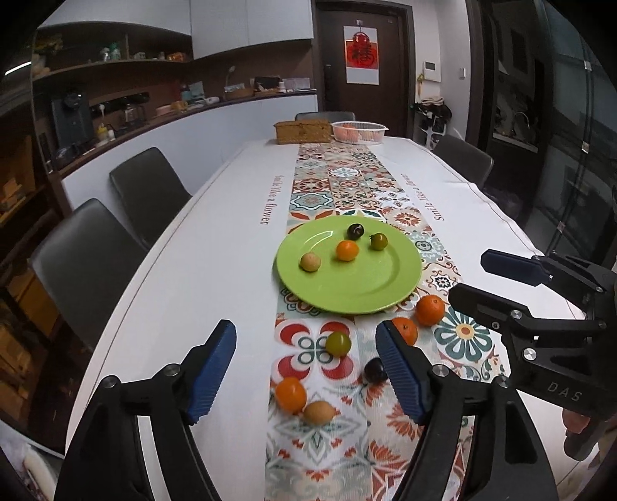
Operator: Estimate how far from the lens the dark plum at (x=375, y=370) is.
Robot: From the viewpoint of this photo, the dark plum at (x=375, y=370) is 217 millimetres away.
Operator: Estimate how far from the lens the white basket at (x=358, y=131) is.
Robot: From the viewpoint of this photo, the white basket at (x=358, y=131) is 940 millimetres away.
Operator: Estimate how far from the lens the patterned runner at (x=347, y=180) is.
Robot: From the viewpoint of this photo, the patterned runner at (x=347, y=180) is 626 millimetres away.
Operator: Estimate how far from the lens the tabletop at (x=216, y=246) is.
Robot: From the viewpoint of this photo, the tabletop at (x=216, y=246) is 431 millimetres away.
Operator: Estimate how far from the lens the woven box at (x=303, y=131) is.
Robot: From the viewpoint of this photo, the woven box at (x=303, y=131) is 976 millimetres away.
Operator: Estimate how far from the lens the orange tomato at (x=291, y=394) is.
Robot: From the viewpoint of this photo, the orange tomato at (x=291, y=394) is 201 millimetres away.
